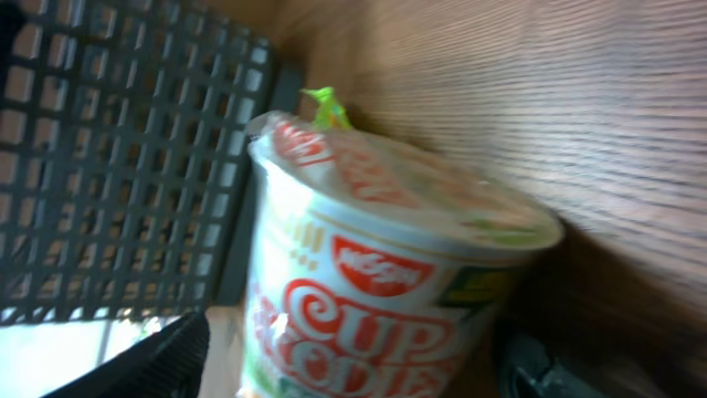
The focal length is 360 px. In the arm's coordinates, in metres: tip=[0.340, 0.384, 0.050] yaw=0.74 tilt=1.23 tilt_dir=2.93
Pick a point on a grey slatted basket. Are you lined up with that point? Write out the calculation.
Grey slatted basket: at (140, 82)
Where the gripper would land if lowered straight down: (349, 329)
Offset right in the image ≈ -0.230 m
Offset up in the image ≈ 0.227 m
Image right, in the arm's axes = (cos(yaw), sin(yaw)) = (cos(0.74), sin(0.74)) = (0.738, 0.674)
Image up, in the arm's axes = (-sin(yaw), cos(yaw)) = (-0.674, 0.738)
Move = offset right × image right + offset up × image up = -0.230 × (0.738, 0.674) + 0.227 × (-0.674, 0.738) = (-0.323, 0.013) m
Target = tip + move = (0.340, 0.384) + (-0.323, 0.013) = (0.017, 0.397) m
Length of the move = √((-0.323)² + 0.013²) = 0.323 m
Lined up (within 0.02 m)? 0.323 ≥ 0.02, so no
